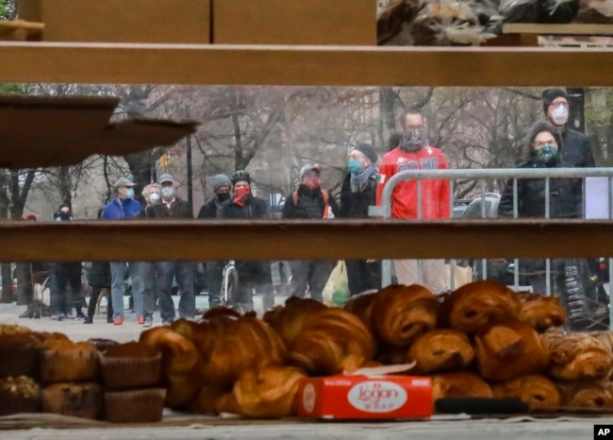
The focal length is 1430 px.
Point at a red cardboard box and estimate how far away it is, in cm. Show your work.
Pixel: (366, 397)
Endpoints: (297, 397), (431, 397)
Size in pixels = 431 − 297 = 134 px
Actual size ≈ 17.4 cm
Depth = focal length × actual size ÷ size in pixels = 1430 × 17.4 ÷ 134 = 185.7 cm
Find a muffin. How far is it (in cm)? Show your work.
Pixel: (130, 365)
Endpoints: (102, 368), (160, 363)
Size in pixels = √((160 − 102)² + (368 − 363)²) = 58 px
Actual size ≈ 7.8 cm
Depth = focal length × actual size ÷ size in pixels = 1430 × 7.8 ÷ 58 = 192.3 cm
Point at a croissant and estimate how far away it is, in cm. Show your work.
Pixel: (263, 393)
Endpoints: (217, 407), (304, 377)
Size in pixels = √((304 − 217)² + (407 − 377)²) = 92 px
Actual size ≈ 12.2 cm
Depth = focal length × actual size ÷ size in pixels = 1430 × 12.2 ÷ 92 = 189.6 cm
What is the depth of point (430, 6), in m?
1.926
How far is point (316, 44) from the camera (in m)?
1.817
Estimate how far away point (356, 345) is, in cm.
195.2
